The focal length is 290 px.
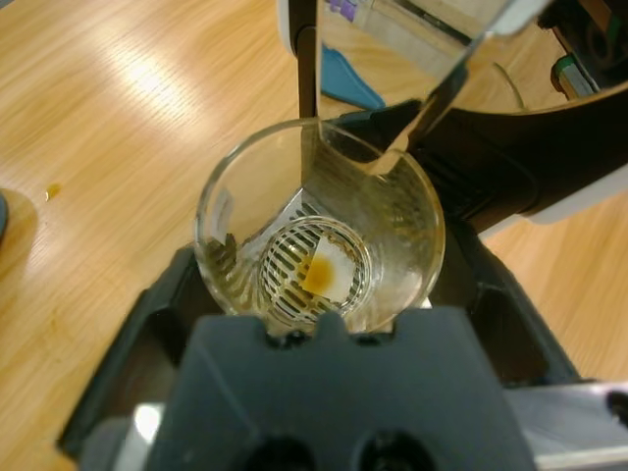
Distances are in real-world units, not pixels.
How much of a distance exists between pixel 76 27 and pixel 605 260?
45.7 cm

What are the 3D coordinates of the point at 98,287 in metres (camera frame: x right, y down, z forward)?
(-0.137, 0.020, 0.179)

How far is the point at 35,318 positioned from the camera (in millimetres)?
170

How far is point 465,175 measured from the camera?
0.090 m

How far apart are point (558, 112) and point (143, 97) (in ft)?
0.841

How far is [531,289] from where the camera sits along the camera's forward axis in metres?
0.202

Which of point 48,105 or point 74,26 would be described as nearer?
point 48,105

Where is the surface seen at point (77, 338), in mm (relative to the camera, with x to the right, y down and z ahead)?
(-144, 49, 170)

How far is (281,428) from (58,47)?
0.334 meters

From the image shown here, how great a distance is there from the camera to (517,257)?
0.681 ft

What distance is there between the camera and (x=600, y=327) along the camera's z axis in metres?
0.198

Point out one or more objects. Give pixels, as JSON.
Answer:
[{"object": "small clear glass", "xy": [223, 211]}, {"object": "round drip grille", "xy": [286, 268]}]

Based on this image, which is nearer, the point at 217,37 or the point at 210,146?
the point at 210,146

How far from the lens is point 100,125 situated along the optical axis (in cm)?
20.8

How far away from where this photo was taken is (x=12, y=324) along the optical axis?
16.8cm

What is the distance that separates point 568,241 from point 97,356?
1.065ft

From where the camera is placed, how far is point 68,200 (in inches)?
7.53

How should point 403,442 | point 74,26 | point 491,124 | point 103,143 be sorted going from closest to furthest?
point 403,442 → point 491,124 → point 103,143 → point 74,26
